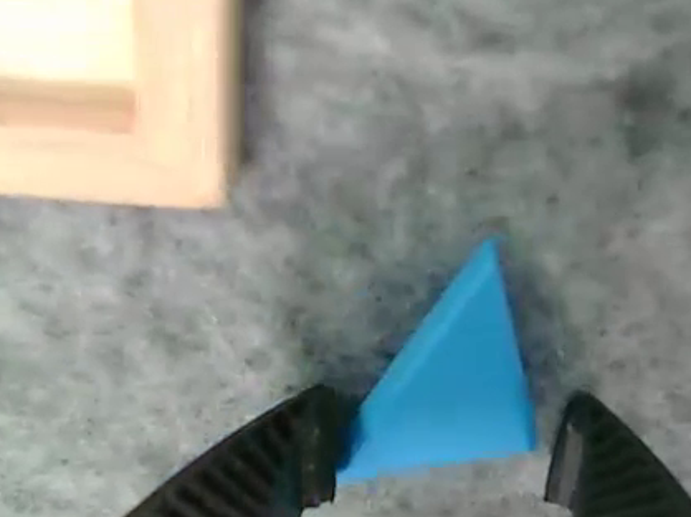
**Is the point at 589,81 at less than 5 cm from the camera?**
No

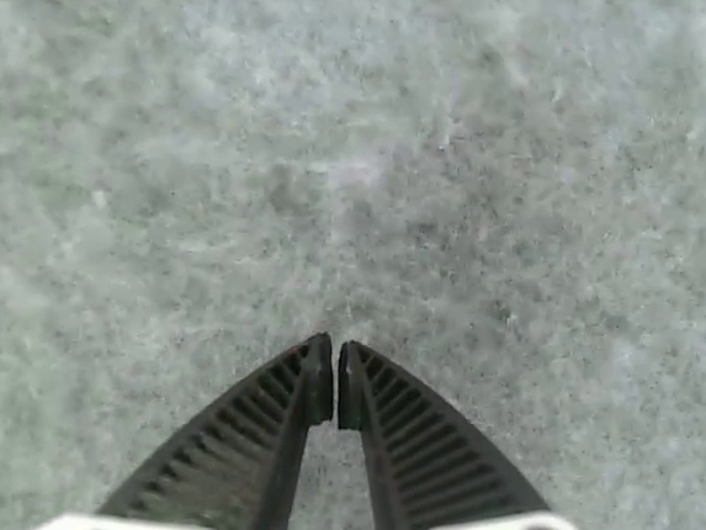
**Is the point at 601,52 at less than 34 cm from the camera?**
Yes

